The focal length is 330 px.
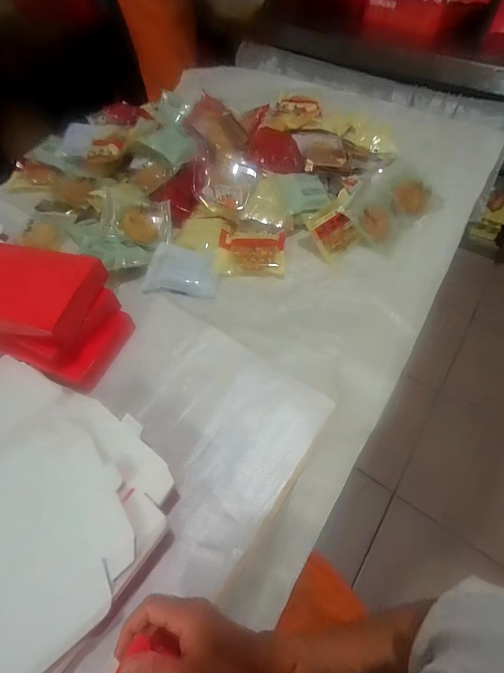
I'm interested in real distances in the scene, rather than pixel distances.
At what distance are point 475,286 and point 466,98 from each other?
0.760 meters

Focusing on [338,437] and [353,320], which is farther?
[353,320]

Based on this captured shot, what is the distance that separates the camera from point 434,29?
1.281 m

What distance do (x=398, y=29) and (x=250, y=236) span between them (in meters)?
1.411

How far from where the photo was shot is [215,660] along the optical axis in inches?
10.43

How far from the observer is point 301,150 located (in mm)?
684

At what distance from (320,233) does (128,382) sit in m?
0.425

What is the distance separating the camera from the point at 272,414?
0.464 metres

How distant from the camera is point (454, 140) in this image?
0.906 m

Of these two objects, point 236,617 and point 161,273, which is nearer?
point 236,617

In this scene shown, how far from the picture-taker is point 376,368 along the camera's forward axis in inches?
19.62

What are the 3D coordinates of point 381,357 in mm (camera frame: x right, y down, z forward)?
(201, 33, 509)

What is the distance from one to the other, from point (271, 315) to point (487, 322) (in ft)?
4.686

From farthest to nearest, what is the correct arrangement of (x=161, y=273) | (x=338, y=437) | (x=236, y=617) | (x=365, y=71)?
(x=365, y=71), (x=161, y=273), (x=338, y=437), (x=236, y=617)

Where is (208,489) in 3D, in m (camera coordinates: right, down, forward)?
(-0.054, 0.192, 0.413)

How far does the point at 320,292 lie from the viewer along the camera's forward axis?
575 mm

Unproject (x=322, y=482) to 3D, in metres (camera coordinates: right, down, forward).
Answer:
(0.092, 0.189, 0.426)

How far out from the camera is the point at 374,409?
467mm

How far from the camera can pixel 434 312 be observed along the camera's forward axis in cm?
151.5

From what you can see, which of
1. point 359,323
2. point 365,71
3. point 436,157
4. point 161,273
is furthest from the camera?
point 365,71

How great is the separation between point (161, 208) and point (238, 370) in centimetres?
37.9

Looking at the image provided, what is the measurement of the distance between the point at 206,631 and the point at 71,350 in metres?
0.372

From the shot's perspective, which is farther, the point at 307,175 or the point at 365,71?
the point at 365,71
